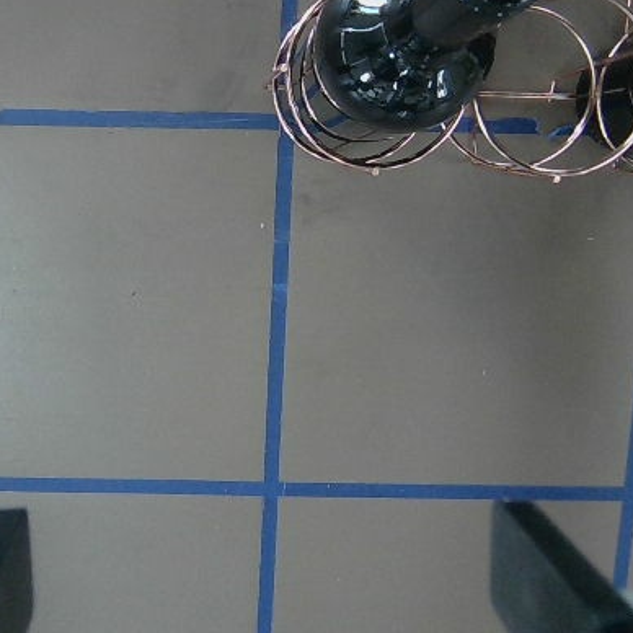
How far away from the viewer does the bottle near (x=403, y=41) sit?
27.3 centimetres
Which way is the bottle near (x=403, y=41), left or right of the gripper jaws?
Right
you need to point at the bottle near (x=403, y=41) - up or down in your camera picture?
Up
